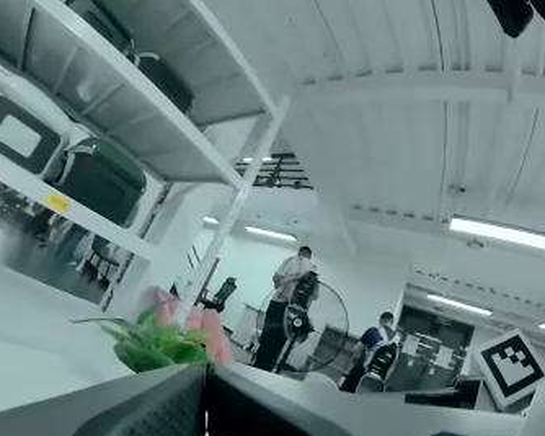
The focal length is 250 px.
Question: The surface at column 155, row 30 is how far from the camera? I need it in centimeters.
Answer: 89.9 cm

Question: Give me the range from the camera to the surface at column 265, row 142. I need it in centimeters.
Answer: 116.6 cm

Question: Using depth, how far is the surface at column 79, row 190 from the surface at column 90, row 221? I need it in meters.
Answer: 0.156 m

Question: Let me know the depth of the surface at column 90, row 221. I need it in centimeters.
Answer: 55.4 cm

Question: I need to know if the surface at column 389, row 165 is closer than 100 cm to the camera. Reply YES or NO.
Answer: NO

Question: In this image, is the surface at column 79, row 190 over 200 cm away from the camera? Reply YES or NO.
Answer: NO

